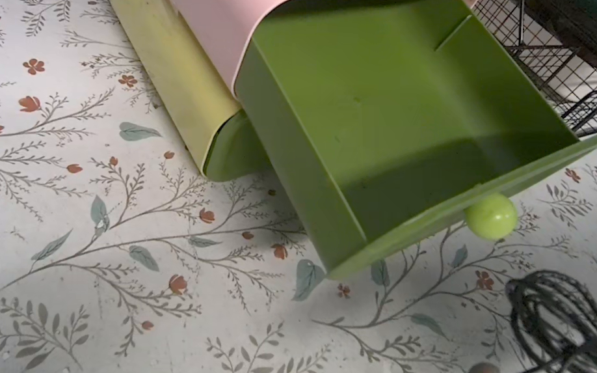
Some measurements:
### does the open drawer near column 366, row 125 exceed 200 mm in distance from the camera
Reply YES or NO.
YES

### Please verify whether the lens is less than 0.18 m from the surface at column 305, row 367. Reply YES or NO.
NO

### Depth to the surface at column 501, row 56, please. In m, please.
0.330 m from the camera.

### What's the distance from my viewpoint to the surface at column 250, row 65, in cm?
The surface at column 250, row 65 sits about 22.6 cm away.

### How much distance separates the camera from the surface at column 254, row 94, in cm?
Its depth is about 23.1 cm.

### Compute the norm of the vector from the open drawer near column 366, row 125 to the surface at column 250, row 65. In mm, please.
Approximately 101 mm.

